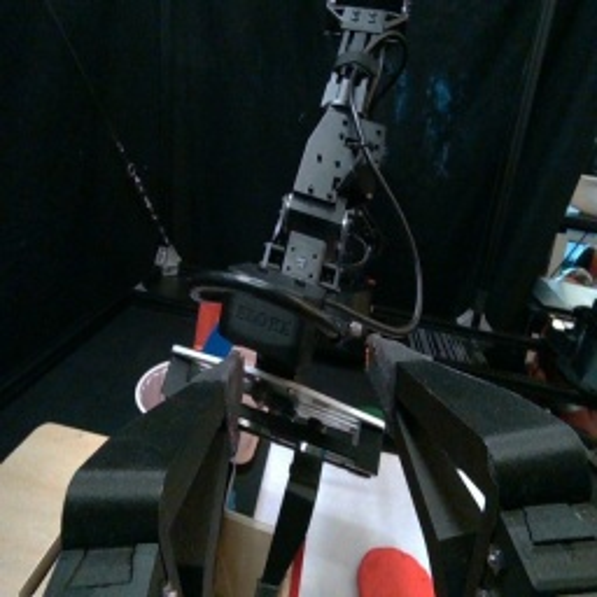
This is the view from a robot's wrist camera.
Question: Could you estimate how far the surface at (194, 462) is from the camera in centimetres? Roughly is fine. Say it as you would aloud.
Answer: nine centimetres

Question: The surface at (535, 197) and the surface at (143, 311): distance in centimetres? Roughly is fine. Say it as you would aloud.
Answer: ninety-two centimetres

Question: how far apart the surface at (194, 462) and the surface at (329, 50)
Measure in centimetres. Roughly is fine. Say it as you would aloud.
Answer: ninety-four centimetres

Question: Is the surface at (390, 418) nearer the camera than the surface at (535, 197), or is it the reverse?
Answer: the surface at (390, 418)

